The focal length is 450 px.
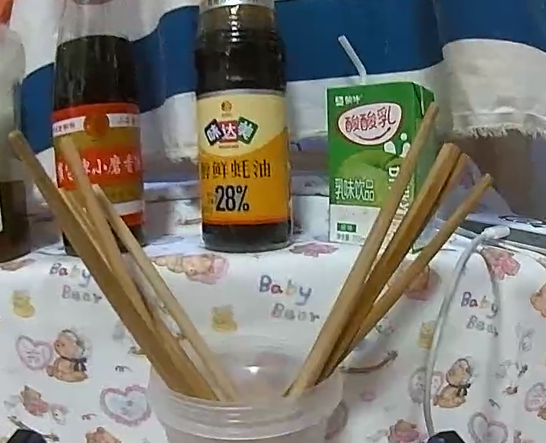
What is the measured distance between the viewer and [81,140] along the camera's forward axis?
0.877 feet

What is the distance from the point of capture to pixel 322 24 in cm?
30.5

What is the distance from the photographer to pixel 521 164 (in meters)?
0.370

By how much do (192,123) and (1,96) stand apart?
146mm

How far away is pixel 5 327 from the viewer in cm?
25.1

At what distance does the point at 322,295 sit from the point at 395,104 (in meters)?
0.128

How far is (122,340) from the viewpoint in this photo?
0.258 metres

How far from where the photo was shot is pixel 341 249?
27.1 cm

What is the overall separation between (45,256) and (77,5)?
0.186 m

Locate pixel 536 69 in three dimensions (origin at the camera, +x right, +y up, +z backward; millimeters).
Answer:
(150, 94, -211)

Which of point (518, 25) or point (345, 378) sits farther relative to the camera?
point (345, 378)

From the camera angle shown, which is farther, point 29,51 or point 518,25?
point 29,51

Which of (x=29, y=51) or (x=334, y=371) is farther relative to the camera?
(x=29, y=51)

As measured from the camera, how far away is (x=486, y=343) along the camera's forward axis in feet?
0.870

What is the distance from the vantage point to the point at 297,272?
256 millimetres

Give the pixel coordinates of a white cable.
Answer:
[438,323]

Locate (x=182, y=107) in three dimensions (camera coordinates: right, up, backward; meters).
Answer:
(-0.062, 0.082, -0.302)

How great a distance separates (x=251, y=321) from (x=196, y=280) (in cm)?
4.1
